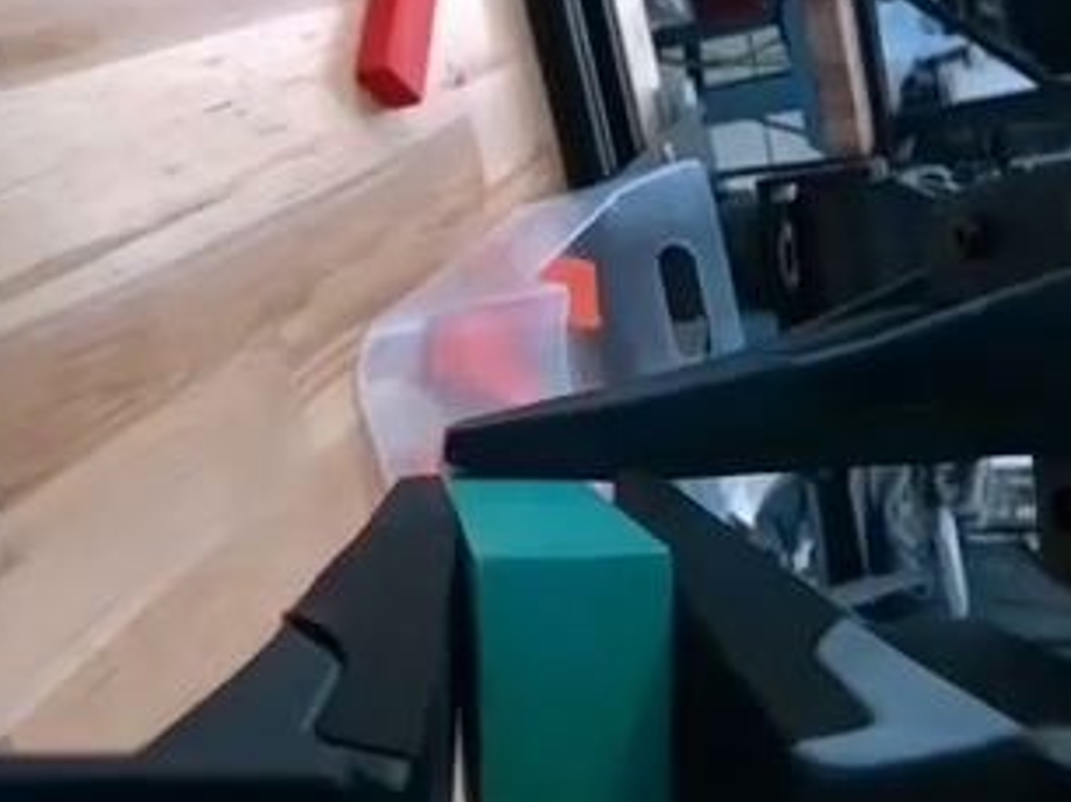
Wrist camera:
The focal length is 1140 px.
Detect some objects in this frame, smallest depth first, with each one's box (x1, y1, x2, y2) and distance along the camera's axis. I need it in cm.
- orange block: [542, 256, 602, 329], 48.4 cm
- clear plastic bin: [357, 161, 742, 480], 52.8 cm

